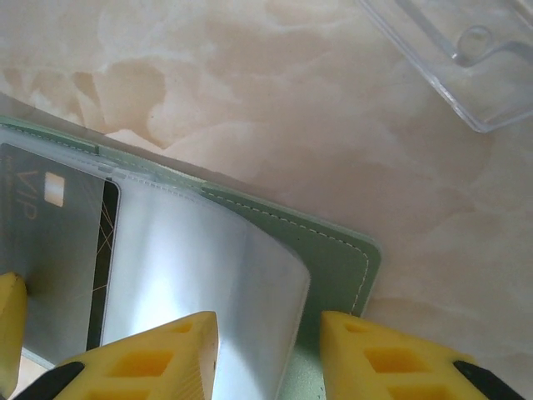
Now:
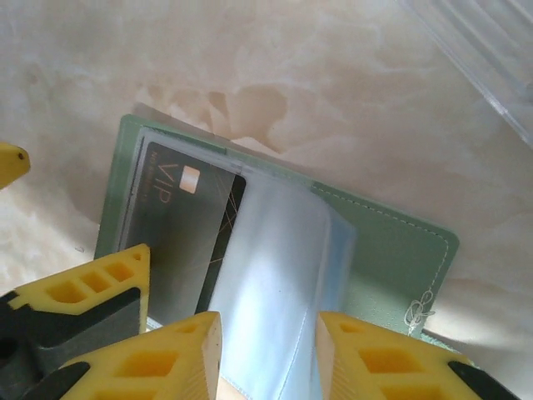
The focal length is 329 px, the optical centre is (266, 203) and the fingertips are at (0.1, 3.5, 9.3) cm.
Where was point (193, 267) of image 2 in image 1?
[77, 296]
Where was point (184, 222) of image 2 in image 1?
[57, 243]
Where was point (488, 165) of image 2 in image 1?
[415, 151]
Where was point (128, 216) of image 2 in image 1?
out of view
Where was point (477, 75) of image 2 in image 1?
[395, 28]
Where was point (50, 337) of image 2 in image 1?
out of view
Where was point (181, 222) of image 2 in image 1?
[54, 243]
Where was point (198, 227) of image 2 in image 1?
[73, 248]
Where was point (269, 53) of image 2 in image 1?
[137, 16]
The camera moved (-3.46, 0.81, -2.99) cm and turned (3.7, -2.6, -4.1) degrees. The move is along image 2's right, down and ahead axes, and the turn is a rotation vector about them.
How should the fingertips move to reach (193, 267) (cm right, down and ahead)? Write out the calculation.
Match in image 1: (77, 296)
Lens distortion: small
Without the rotation = (77, 296) rotated by (-3.7, 2.6, 4.1) degrees = (86, 303)
Disparity in x = 86 - 193 = -107 px
Pixels from centre = 86 - 266 = -180 px
Depth = (focal length * move right - pixels from centre * move ahead) / disparity = (329 * (-3.46) - (-180) * (-2.99)) / (-107) = (-1138.34 - 538.2) / (-107) = -1676.54 / (-107) = 15.7 cm
Right of the camera = (x - centre x) * depth / focal length = (193 - 266) * 15.7 / 329 = -3.5 cm
Down from the camera = (y - centre y) * depth / focal length = (267 - 203) * 15.7 / 329 = 3.1 cm
Offset = (right, down, depth) - fingertips = (-3.5, 3.1, 15.7) - (0.1, 3.5, 9.3) = (-3.6, -0.4, 6.4) cm
Would closing now pinch that exact spot? no
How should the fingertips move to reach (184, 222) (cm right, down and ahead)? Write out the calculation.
Match in image 1: (57, 243)
Lens distortion: small
Without the rotation = (57, 243) rotated by (-3.7, 2.6, 4.1) degrees = (73, 249)
Disparity in x = 73 - 184 = -111 px
Pixels from centre = 73 - 266 = -193 px
Depth = (focal length * move right - pixels from centre * move ahead) / disparity = (329 * (-3.46) - (-193) * (-2.99)) / (-111) = (-1138.34 - 577.07) / (-111) = -1715.41 / (-111) = 15.5 cm
Right of the camera = (x - centre x) * depth / focal length = (184 - 266) * 15.5 / 329 = -3.9 cm
Down from the camera = (y - centre y) * depth / focal length = (222 - 203) * 15.5 / 329 = 0.9 cm
Offset = (right, down, depth) - fingertips = (-3.9, 0.9, 15.5) - (0.1, 3.5, 9.3) = (-4.0, -2.6, 6.2) cm
Would closing now pinch that exact spot? no
